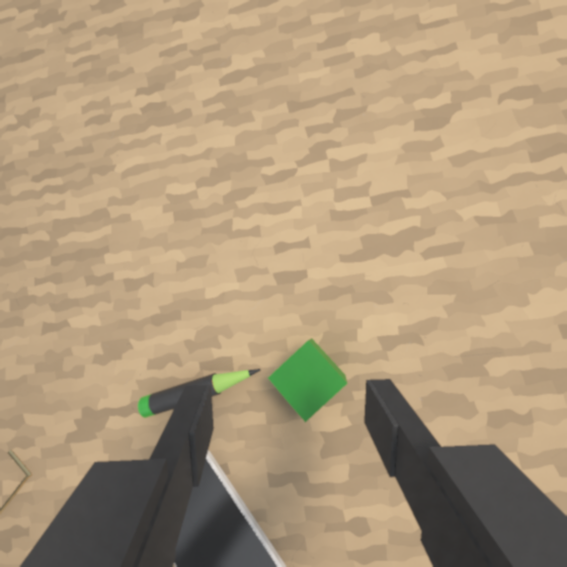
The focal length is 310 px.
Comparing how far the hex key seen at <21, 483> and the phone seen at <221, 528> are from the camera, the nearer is the phone.
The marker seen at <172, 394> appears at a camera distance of 25.0 centimeters.
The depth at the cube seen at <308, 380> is 21.3 centimeters.
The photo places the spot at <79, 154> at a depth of 31.6 centimeters.
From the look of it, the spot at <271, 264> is 26.9 centimeters from the camera.
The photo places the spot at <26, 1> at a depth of 35.7 centimeters.
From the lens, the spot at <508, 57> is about 26.0 centimeters away.
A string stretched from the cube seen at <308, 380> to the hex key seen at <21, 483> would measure 27.7 centimeters.
